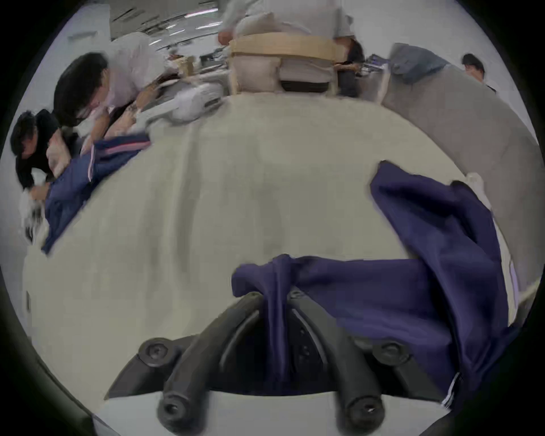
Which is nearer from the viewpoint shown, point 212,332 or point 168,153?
point 212,332

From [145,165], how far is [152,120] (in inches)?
7.71

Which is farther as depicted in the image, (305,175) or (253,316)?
(305,175)

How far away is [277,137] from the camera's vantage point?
0.971 ft

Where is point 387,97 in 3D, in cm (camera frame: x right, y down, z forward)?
(56.6, -59.8, 51.3)

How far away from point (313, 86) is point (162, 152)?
659mm

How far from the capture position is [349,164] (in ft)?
0.842

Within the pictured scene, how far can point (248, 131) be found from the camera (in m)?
0.310

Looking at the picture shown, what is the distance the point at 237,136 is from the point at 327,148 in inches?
7.11

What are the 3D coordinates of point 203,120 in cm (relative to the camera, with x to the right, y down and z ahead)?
(-18.2, -25.6, 34.7)

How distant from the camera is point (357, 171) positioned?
0.247m

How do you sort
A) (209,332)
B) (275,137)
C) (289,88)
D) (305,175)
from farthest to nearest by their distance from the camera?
1. (289,88)
2. (275,137)
3. (305,175)
4. (209,332)

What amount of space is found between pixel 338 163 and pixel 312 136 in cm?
9.3

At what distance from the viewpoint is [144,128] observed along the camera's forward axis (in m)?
0.349

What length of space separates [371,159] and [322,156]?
4.32 inches

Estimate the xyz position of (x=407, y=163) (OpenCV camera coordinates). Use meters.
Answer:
(0.320, -0.132, 0.282)

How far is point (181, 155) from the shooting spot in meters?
0.265

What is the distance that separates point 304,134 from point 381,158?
0.569 ft

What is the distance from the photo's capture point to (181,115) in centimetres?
30.6

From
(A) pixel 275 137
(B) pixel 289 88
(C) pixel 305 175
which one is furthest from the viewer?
(B) pixel 289 88

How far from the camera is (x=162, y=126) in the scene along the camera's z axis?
333 mm

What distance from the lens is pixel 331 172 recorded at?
244 millimetres

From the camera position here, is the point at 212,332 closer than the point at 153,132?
Yes
